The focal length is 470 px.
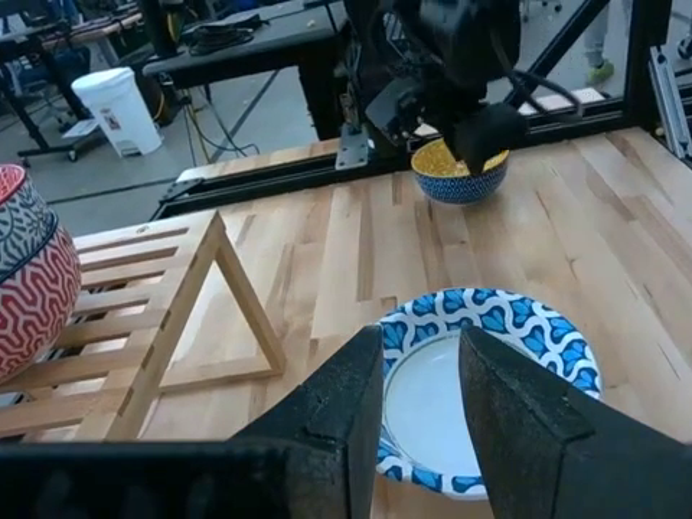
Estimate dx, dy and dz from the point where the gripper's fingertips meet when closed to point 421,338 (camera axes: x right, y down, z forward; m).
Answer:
(0.048, 0.048, 0.292)

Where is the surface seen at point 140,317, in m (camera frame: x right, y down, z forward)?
(-0.114, 0.032, 0.267)

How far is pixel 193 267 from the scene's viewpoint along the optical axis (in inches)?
12.03

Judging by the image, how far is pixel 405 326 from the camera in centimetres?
39.6

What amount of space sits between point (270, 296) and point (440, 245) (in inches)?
7.96

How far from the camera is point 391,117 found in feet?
1.397

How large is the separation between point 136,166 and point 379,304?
3.468m

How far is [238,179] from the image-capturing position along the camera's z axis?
2.592 feet

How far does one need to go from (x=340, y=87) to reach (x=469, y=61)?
762mm

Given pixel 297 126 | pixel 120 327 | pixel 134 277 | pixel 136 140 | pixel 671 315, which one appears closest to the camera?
pixel 120 327

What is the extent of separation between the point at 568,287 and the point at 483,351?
38.8cm

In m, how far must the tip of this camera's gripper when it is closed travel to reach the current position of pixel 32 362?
0.227

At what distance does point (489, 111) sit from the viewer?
40.4 cm

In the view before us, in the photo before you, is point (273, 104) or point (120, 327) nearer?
point (120, 327)

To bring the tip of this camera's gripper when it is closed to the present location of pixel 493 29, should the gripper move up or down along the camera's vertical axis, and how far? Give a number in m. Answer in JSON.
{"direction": "up", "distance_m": 0.187}

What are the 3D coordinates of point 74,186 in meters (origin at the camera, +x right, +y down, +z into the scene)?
(-1.927, -0.518, 3.451)

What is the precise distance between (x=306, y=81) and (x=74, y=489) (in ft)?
3.663

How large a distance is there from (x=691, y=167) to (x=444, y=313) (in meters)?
0.396

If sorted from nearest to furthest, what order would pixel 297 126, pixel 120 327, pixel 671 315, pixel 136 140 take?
pixel 120 327 → pixel 671 315 → pixel 297 126 → pixel 136 140

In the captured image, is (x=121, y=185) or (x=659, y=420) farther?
(x=121, y=185)

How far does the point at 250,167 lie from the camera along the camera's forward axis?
0.829 metres

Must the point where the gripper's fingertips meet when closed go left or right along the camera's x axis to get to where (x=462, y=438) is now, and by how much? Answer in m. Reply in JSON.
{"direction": "right", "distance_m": 0.067}

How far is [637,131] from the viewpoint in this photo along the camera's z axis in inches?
24.84

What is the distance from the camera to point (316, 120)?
3.663ft

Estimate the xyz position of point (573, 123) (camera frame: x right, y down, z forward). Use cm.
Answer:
(33.1, -19.9, 65.9)

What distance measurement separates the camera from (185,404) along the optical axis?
0.437 meters

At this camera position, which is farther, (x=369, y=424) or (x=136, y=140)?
(x=136, y=140)
